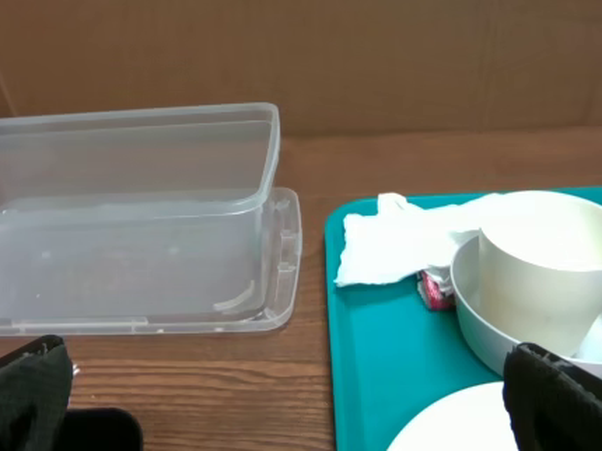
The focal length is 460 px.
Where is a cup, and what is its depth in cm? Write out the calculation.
Pixel: (557, 245)
Edge pixels: (505, 331), (580, 198)
Size in pixels = √((580 - 505)² + (331 - 198)²) = 153 px
Actual size ≈ 8.9 cm
Distance from the camera = focal length × actual size / size in pixels = 460 × 8.9 / 153 = 26.8 cm
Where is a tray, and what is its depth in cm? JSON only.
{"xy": [405, 362], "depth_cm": 28.8}
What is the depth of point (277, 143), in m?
0.340
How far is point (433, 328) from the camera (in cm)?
30.8
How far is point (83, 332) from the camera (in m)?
0.330
